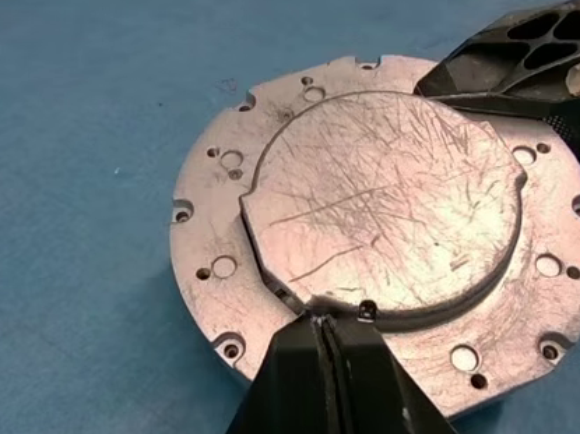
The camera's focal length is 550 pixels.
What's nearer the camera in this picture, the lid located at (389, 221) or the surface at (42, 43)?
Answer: The lid located at (389, 221) sits closer.
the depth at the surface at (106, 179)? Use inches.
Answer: Around 6.8in.
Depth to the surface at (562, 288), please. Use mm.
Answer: It's 109mm away.
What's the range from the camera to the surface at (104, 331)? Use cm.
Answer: The depth is 13.6cm.
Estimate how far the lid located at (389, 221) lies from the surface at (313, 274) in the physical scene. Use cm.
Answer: About 2.0cm, straight-line.
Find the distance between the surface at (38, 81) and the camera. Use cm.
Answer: Approximately 20.7cm.
